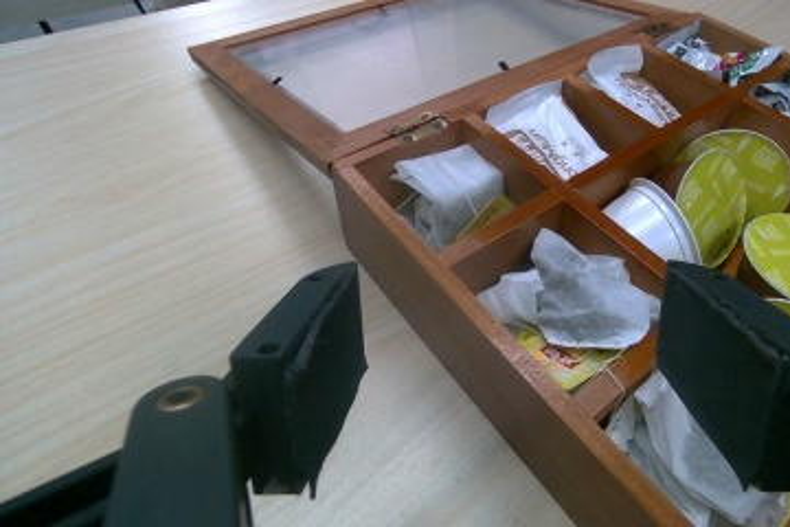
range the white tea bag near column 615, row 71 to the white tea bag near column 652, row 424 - 19.1 cm.
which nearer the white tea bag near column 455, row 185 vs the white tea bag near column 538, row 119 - The white tea bag near column 455, row 185.
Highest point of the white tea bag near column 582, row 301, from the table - 5.5 cm.
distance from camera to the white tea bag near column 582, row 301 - 15.5 cm.
